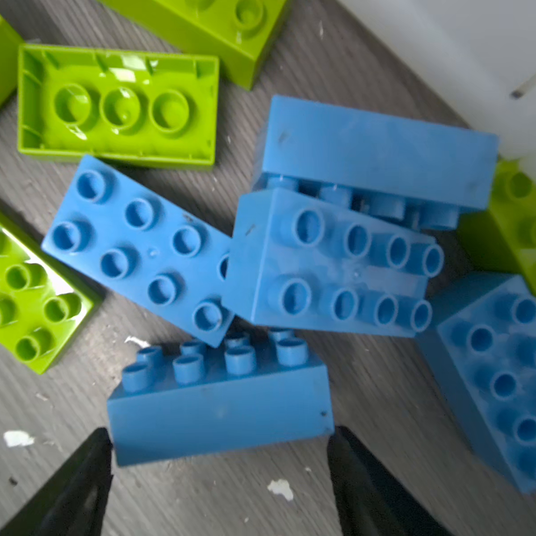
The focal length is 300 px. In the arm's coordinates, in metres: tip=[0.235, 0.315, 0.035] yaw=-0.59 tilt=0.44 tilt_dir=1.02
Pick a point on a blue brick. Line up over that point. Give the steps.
Blue brick: pixel (221, 408)
Where the gripper would land: (220, 441)
Error right in the picture: about 0.001 m
Error up in the picture: about 0.014 m
Picture right, in the arm's axes = (cos(yaw), sin(yaw)) = (cos(-0.59), sin(-0.59)) = (0.831, -0.556)
Picture up, in the arm's axes = (-sin(yaw), cos(yaw)) = (0.556, 0.831)
Move = error right * picture right + error up * picture up = 0.001 * (0.831, -0.556) + 0.014 * (0.556, 0.831) = (0.009, 0.011) m
Target = tip + move = (0.235, 0.315) + (0.009, 0.011) = (0.244, 0.326) m
Distance to move = sqrt(0.009^2 + 0.011^2) = 0.014 m
Lined up before moving (within 0.02 m)? 0.014 < 0.02, so yes
